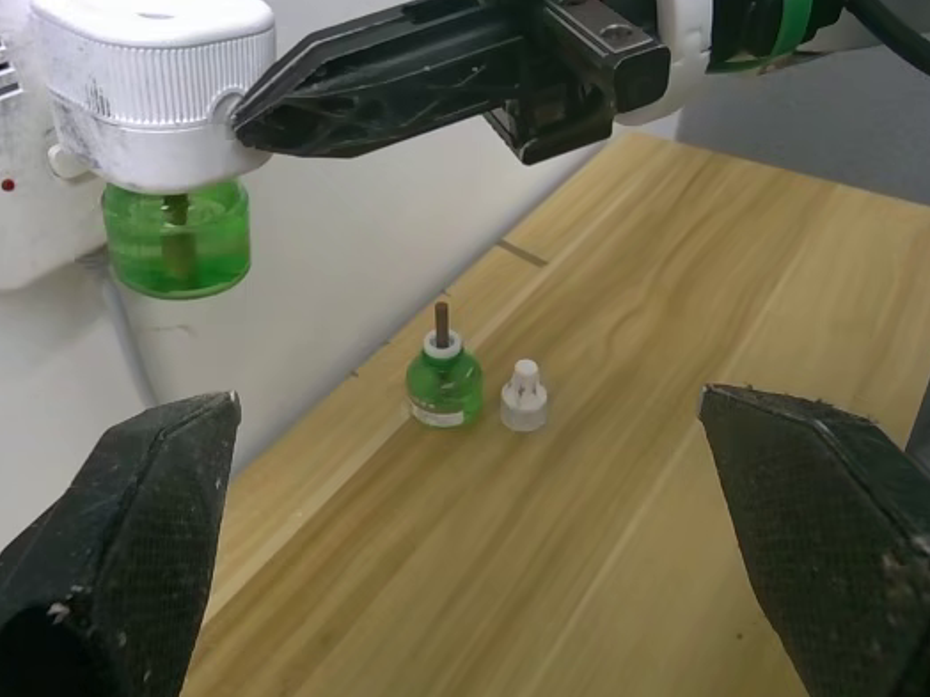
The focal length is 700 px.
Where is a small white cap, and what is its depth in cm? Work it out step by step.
Pixel: (520, 396)
Edges: (524, 359), (524, 431)
Span in the image = 431 − 359 = 72 px
Actual span ≈ 4.3 cm
Depth = focal length × actual span ÷ span in the image = 700 × 4.3 ÷ 72 = 41.8 cm
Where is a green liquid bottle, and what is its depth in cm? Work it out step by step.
Pixel: (178, 238)
Edges: (109, 243), (249, 237)
Span in the image = √((249 − 109)² + (243 − 237)²) = 140 px
Actual span ≈ 4.0 cm
Depth = focal length × actual span ÷ span in the image = 700 × 4.0 ÷ 140 = 20.0 cm
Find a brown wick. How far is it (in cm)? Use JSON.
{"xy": [442, 320], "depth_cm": 38.8}
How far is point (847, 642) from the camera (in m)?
0.07
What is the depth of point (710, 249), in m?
0.52
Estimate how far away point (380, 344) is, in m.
0.49
